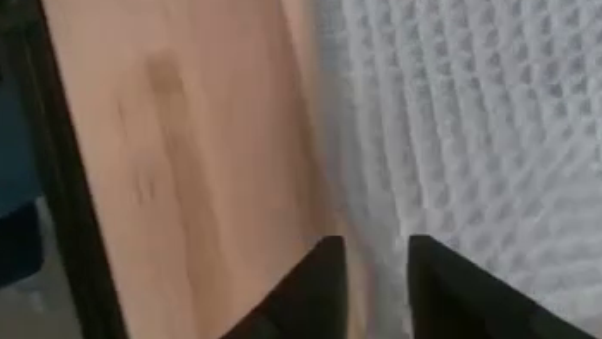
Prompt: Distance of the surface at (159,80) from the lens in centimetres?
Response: 20.3cm

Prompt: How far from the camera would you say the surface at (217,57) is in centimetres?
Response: 19.4cm

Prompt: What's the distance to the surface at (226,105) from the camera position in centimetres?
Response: 19.5cm

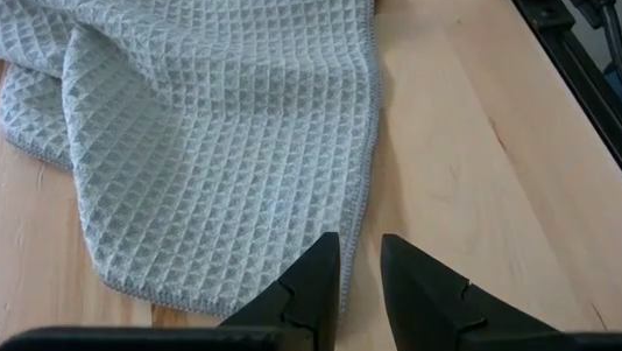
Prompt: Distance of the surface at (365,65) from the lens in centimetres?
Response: 21.2cm

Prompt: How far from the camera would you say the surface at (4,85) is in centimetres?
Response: 21.3cm

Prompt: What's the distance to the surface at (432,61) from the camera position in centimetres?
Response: 21.9cm

